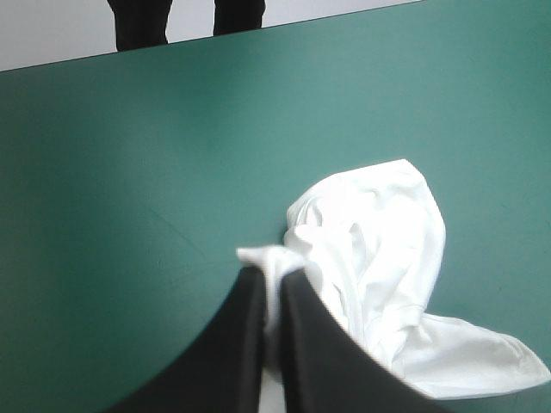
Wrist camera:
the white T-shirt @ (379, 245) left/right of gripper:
right
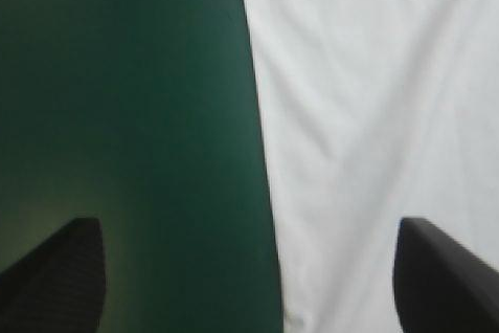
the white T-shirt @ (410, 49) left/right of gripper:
right
